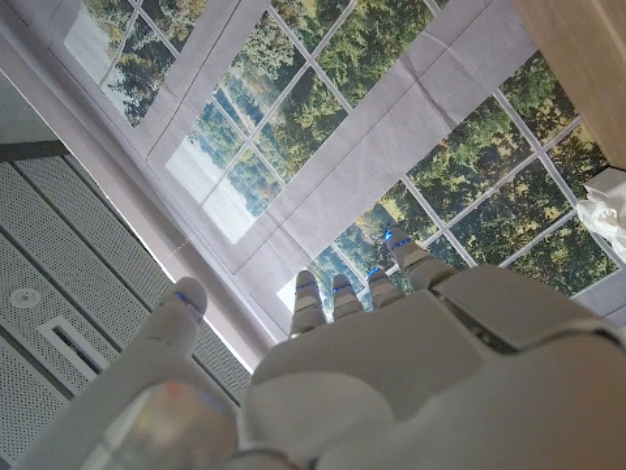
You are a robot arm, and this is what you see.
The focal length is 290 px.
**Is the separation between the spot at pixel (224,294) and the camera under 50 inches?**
Yes

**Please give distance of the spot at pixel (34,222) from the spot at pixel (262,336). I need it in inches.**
Approx. 45.8 inches

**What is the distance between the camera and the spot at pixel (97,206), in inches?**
Approx. 59.3 inches

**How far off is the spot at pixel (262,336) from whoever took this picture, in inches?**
Approx. 29.7 inches

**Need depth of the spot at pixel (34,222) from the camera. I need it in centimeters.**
Approx. 129.4 centimeters

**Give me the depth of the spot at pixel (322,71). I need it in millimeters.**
Approx. 544 millimeters

